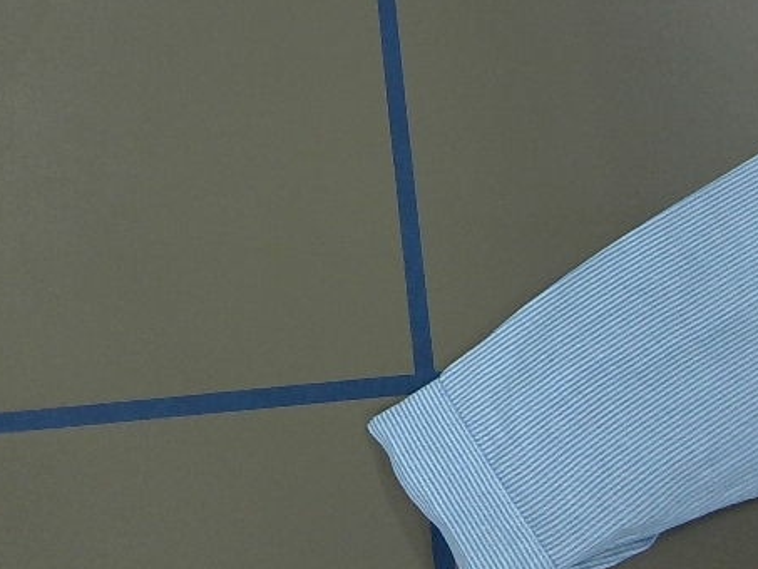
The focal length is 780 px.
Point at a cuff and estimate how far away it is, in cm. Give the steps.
Pixel: (439, 464)
Edges: (433, 522), (499, 481)
Apparent size = √((499 − 433)² + (522 − 481)²) = 78 px
Physical size ≈ 3.6 cm
Distance = focal length × physical size / apparent size = 780 × 3.6 / 78 = 36.0 cm
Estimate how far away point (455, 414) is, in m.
0.381
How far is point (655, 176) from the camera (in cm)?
41.2
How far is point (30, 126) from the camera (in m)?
0.422
